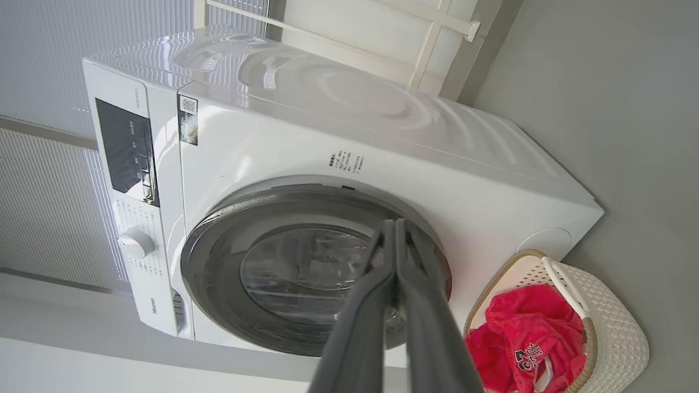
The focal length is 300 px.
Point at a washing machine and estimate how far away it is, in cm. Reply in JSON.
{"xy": [272, 150], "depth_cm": 41.0}
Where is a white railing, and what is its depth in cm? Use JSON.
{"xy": [436, 14], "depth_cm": 103.8}
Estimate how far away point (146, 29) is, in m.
1.136
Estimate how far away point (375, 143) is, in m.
0.415
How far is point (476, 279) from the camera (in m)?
0.568
